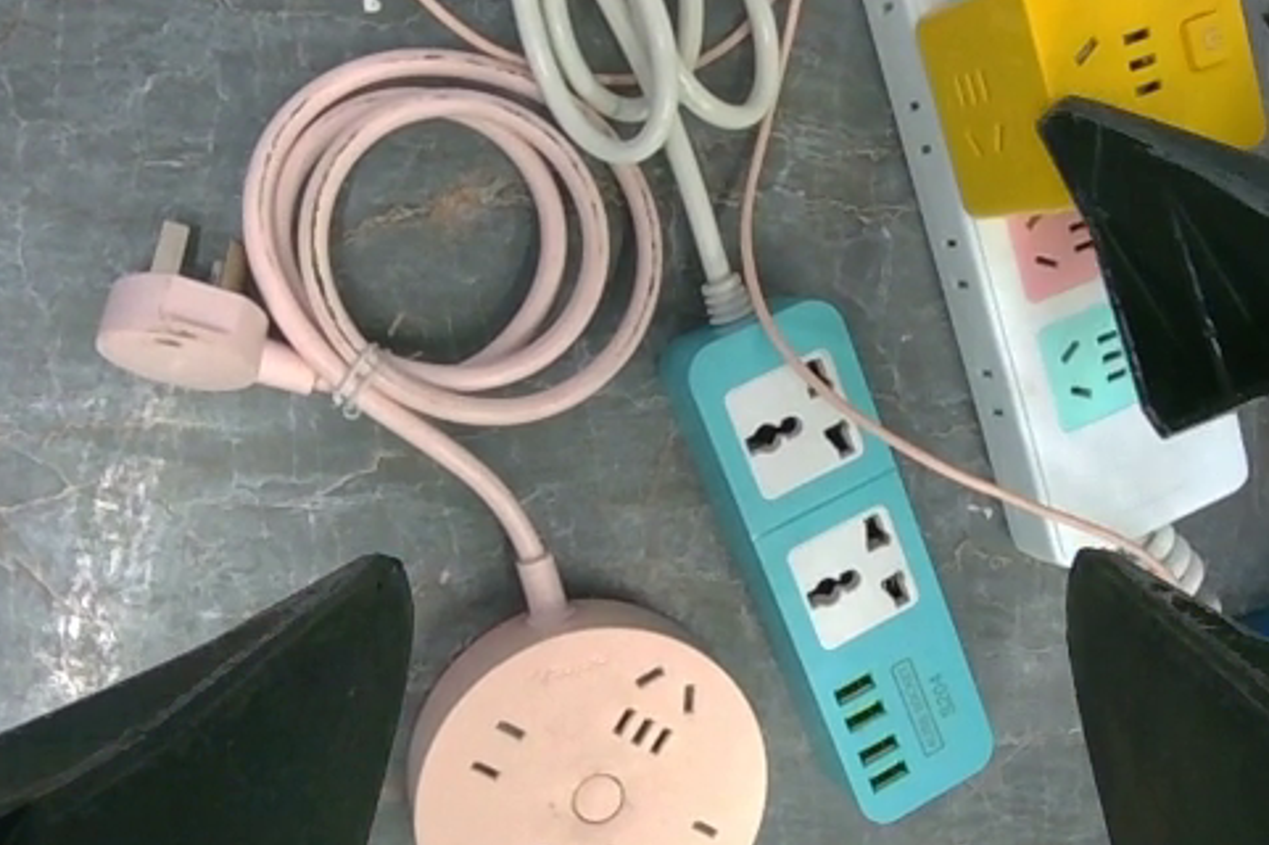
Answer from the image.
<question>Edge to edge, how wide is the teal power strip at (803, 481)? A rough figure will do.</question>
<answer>51 millimetres</answer>
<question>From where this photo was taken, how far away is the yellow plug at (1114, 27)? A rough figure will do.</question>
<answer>271 millimetres</answer>
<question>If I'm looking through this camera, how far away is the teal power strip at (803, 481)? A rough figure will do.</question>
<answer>324 millimetres</answer>
